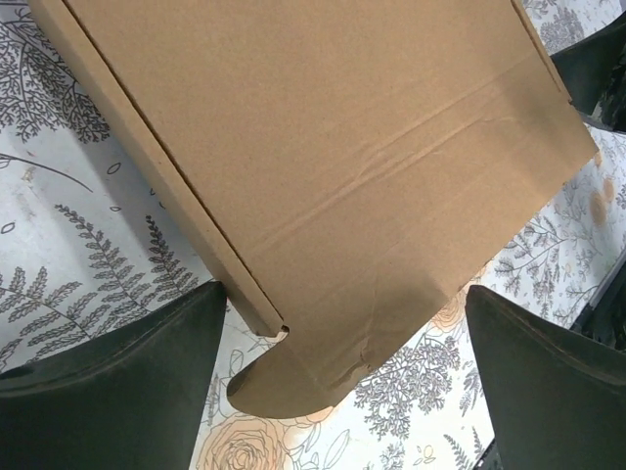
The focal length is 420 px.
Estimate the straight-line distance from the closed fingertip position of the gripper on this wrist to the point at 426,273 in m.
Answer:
0.03

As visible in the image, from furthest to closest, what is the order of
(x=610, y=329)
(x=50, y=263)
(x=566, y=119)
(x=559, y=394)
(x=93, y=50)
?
(x=610, y=329) > (x=566, y=119) > (x=50, y=263) > (x=93, y=50) > (x=559, y=394)

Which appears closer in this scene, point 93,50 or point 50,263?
point 93,50

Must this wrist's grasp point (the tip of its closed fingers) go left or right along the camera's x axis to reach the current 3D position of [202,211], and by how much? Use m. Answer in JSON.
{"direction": "left", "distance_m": 0.045}

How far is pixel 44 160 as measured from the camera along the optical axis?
0.489 ft

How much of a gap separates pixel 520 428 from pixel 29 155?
16.9cm

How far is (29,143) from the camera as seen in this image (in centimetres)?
14.7

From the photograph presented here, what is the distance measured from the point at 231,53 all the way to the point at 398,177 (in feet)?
0.23

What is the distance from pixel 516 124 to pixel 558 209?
20.4 cm

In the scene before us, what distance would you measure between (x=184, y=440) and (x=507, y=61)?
206 mm

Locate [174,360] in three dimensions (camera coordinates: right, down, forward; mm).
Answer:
(-35, 32, 110)

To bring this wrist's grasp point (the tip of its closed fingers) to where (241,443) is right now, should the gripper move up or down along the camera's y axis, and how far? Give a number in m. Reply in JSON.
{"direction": "down", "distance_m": 0.066}

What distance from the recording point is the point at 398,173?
15.7 centimetres

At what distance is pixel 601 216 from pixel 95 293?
0.45 metres

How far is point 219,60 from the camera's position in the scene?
0.452 ft

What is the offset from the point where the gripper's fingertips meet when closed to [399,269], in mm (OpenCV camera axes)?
(19, -8, 2)

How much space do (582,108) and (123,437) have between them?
0.28m

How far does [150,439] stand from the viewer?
0.10 m

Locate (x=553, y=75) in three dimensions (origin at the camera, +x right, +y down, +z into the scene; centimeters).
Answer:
(12.7, -8.4, 21.0)

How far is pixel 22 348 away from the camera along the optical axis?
141mm

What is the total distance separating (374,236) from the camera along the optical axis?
0.15 metres

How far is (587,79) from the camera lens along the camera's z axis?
0.24 metres

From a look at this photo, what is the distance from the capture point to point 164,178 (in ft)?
0.42

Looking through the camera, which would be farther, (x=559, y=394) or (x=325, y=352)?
(x=325, y=352)

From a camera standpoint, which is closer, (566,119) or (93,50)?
(93,50)

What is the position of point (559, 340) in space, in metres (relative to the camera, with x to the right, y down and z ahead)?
(0.055, 0.024, 0.089)

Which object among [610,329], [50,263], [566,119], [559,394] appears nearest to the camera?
[559,394]
